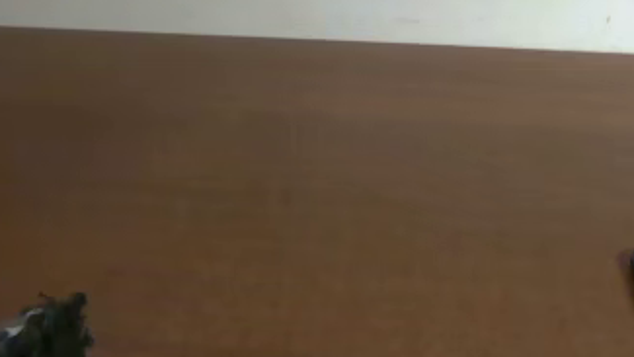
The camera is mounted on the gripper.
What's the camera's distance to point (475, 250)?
366 millimeters
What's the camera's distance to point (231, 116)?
518 millimeters
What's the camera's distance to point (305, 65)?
587 millimeters
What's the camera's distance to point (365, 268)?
363 millimeters
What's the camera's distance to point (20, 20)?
706 millimeters
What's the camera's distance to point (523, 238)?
370 millimeters
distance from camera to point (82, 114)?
536 millimeters
